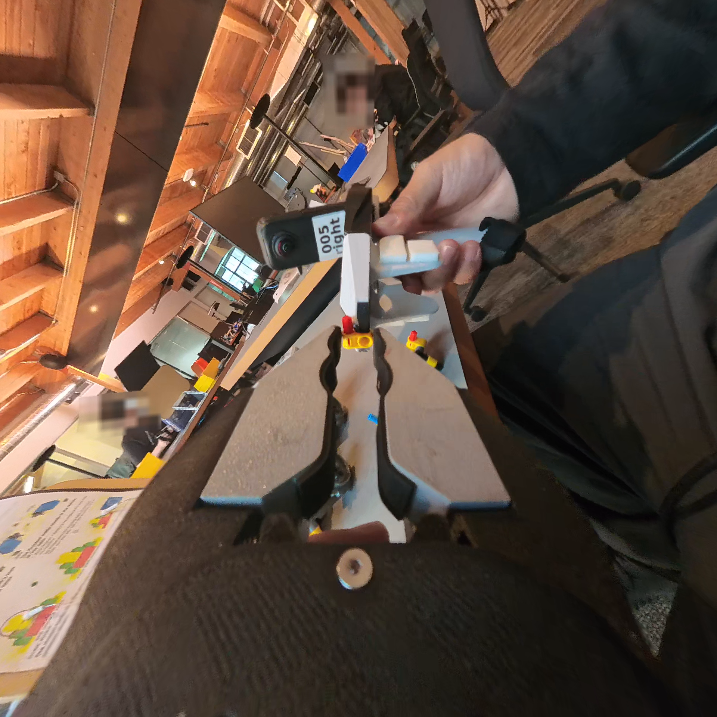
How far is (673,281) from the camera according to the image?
20.4 centimetres

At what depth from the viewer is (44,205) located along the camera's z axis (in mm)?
3609

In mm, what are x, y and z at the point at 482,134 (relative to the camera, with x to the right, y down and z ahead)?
(86, -156, 209)

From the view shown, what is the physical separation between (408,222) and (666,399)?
0.20 meters

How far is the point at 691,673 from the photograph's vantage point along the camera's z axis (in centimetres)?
15.1

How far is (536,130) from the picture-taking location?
202 mm

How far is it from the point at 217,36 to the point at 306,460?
6370mm

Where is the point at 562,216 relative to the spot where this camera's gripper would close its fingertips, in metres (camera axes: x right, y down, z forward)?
(0.862, -0.588, 1.120)

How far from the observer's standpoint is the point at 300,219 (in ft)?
0.83

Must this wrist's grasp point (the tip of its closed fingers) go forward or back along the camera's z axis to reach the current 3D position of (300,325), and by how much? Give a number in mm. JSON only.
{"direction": "forward", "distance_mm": 656}

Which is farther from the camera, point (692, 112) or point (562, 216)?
point (562, 216)

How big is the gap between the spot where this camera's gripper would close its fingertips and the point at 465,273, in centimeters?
11.6

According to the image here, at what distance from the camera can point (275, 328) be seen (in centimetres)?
76.1

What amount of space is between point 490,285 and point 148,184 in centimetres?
437.7

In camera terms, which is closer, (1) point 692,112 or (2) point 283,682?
(2) point 283,682

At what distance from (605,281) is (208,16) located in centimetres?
432.1

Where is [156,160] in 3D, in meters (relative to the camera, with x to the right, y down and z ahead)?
(-2.391, -2.342, 3.556)

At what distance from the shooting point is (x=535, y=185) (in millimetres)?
216

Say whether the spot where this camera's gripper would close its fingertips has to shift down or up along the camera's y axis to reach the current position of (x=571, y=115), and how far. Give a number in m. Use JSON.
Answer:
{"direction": "up", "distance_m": 0.143}

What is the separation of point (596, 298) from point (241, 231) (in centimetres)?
130.9

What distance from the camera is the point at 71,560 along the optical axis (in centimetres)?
45.5

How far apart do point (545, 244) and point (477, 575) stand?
1.52 metres

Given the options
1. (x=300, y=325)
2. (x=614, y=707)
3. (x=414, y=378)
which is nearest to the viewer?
(x=614, y=707)

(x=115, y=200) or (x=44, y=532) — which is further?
(x=115, y=200)

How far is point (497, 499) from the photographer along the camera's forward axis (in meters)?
0.06

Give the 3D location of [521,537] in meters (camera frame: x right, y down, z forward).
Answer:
(0.031, 0.034, 0.058)

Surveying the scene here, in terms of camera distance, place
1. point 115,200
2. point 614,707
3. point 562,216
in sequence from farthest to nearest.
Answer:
point 115,200 → point 562,216 → point 614,707
